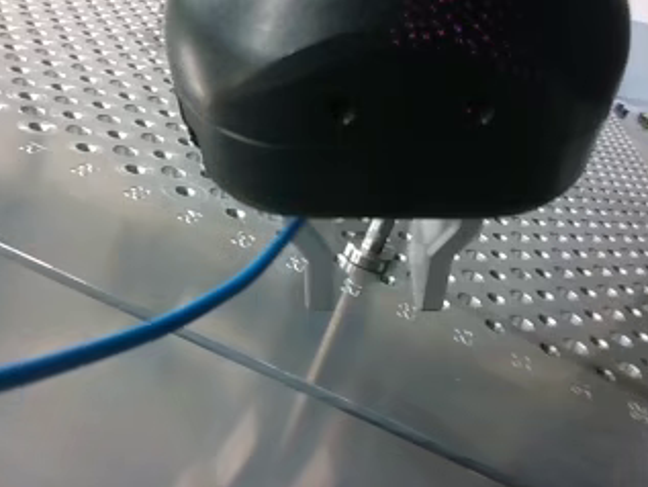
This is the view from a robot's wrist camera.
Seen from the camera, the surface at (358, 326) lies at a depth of 0.188 m.
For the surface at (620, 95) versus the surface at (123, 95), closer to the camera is the surface at (123, 95).
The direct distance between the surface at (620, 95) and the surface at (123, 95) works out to 0.735 m.
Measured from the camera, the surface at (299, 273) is 0.203 m away.
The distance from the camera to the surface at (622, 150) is 0.545 m.
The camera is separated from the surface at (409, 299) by 0.211 m.
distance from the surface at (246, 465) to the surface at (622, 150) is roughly 0.514 m
